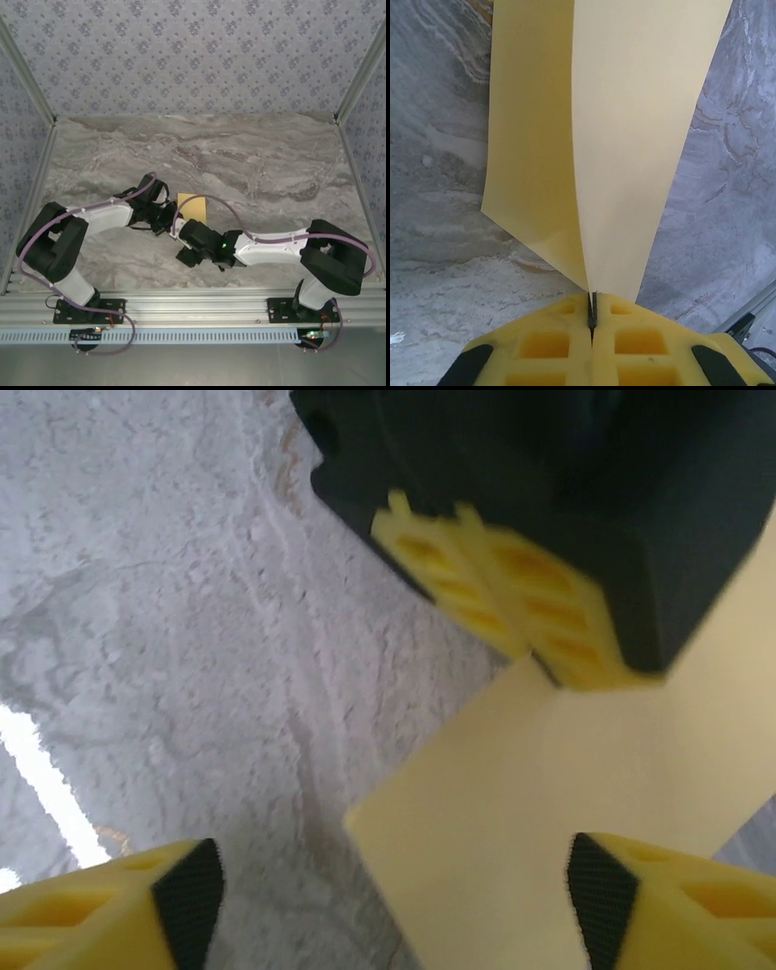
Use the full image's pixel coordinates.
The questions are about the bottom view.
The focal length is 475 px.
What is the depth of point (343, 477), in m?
0.072
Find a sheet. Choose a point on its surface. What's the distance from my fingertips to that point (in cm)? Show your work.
Where the fingertips would meet: at (395, 859), depth ≈ 9.3 cm
Sheet: at (545, 801), depth ≈ 13.6 cm
Forward = object depth - fingertip depth = 13.6 - 9.3 = 4.3 cm
Right of the fingertips ≈ 4.4 cm
Down from the fingertips ≈ -0.1 cm
Straight-line distance = sqrt(forward^2 + right^2 + down^2) = sqrt(4.3^2 + 4.4^2 + (-0.1)^2) = 6.2 cm
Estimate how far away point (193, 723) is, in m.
0.126
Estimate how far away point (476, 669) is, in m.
0.141
